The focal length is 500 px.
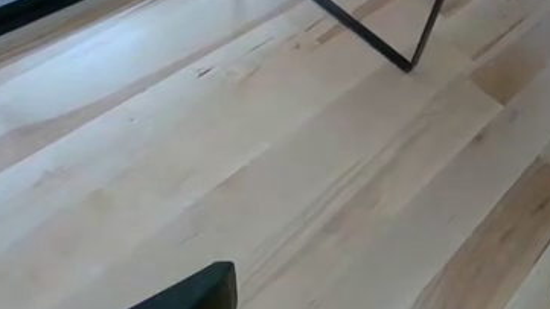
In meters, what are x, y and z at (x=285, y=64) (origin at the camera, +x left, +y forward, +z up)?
(-0.010, 0.378, 0.066)

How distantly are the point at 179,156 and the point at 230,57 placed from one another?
0.093 m

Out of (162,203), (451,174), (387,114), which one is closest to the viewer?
(162,203)

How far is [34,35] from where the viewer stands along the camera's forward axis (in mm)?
375

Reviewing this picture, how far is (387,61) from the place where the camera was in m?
0.388

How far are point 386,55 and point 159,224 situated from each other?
0.217m

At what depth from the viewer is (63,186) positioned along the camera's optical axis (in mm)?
310

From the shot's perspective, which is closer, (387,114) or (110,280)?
(110,280)

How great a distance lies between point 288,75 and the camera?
1.219ft

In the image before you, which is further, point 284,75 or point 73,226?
point 284,75

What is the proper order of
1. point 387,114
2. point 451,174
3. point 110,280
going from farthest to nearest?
1. point 387,114
2. point 451,174
3. point 110,280

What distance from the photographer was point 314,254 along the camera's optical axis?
29.2cm

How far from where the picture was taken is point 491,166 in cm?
33.7

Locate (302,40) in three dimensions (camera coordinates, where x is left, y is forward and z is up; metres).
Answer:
(-0.023, 0.394, 0.088)

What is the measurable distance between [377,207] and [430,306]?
0.071 metres

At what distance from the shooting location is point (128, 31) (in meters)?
0.384

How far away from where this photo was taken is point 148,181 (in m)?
0.314

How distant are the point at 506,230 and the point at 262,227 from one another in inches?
6.35

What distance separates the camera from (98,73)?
0.360 m

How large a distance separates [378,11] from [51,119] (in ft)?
0.859

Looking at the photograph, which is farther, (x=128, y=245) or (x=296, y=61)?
(x=296, y=61)

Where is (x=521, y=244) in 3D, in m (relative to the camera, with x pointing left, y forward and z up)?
(-0.163, 0.302, -0.059)

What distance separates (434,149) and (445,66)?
0.088 metres
